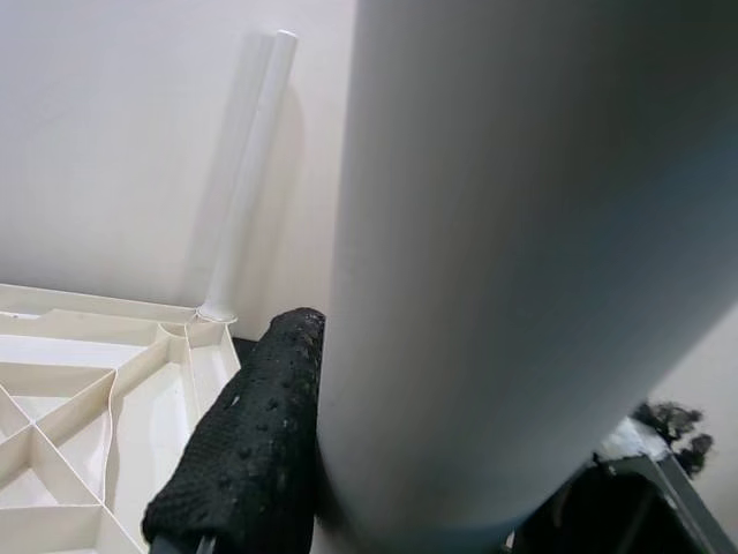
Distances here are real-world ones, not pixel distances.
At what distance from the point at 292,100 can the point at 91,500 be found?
1.621 feet

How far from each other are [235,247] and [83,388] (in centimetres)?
27.5

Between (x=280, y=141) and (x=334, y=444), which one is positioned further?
(x=280, y=141)

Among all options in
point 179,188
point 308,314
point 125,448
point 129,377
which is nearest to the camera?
point 308,314

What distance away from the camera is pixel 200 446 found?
0.198 feet

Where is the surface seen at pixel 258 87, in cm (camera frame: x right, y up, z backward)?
(-14.7, 24.1, -59.8)

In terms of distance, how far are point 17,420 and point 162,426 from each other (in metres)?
0.108

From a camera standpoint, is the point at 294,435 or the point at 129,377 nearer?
the point at 294,435

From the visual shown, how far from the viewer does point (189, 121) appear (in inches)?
22.73

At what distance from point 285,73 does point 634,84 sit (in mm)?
626

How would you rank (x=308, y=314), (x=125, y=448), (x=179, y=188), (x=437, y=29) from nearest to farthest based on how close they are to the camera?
(x=437, y=29) → (x=308, y=314) → (x=125, y=448) → (x=179, y=188)

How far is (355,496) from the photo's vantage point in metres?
0.062

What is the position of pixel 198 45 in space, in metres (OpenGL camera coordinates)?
(-0.206, 0.272, -0.552)

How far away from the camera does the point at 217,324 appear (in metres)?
0.633

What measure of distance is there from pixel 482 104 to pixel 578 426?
4.2cm

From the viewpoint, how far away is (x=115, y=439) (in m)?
0.393

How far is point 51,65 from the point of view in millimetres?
506

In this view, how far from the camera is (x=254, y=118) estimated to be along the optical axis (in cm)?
60.8

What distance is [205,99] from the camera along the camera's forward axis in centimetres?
57.7

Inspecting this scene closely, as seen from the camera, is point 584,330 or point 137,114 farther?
point 137,114

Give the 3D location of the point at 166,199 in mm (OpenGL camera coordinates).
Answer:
(-263, 98, -595)

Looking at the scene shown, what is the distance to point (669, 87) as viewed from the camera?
0.040 metres

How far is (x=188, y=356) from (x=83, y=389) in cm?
13.6
